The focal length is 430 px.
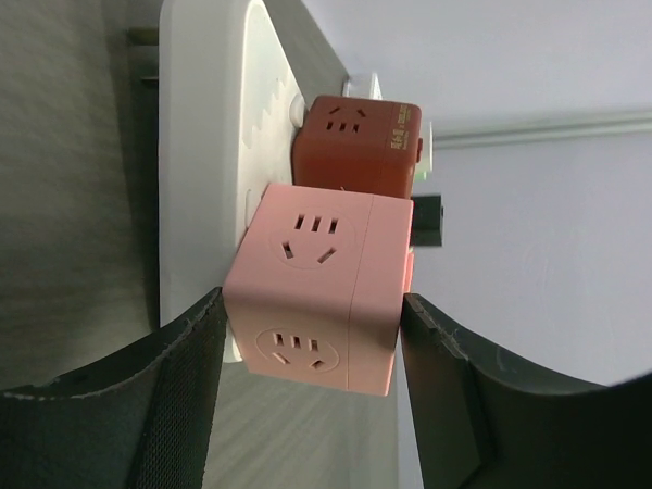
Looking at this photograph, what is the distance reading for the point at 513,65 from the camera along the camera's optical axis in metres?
0.495

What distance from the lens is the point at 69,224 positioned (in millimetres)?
128

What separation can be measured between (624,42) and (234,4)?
47.4 centimetres

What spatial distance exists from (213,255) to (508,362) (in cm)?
10.4

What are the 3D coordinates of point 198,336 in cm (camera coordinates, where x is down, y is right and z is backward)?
(2.3, -3.2, -10.8)

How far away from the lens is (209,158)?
0.145 meters

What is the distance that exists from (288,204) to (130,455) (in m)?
0.110

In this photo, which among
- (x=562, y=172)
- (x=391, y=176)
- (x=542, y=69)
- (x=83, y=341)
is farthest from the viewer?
(x=562, y=172)

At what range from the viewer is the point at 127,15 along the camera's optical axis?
15.3 cm

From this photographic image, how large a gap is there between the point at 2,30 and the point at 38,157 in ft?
0.107

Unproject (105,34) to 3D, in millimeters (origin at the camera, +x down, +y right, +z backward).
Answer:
(-71, -75, -144)

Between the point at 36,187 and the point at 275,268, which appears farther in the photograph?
the point at 275,268

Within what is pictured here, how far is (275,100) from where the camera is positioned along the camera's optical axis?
0.567 ft

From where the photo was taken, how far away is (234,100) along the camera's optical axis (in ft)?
0.466

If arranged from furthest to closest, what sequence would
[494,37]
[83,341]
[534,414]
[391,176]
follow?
[494,37] → [391,176] → [83,341] → [534,414]

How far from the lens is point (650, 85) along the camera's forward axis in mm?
562

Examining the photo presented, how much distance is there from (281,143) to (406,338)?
10.2 centimetres

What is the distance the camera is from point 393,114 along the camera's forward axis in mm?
215

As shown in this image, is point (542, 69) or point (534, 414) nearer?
point (534, 414)

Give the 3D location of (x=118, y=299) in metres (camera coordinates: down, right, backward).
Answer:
(0.019, -0.071, -0.146)

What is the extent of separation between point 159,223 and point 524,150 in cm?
74.6

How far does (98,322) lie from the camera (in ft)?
0.451

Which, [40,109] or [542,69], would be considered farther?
[542,69]
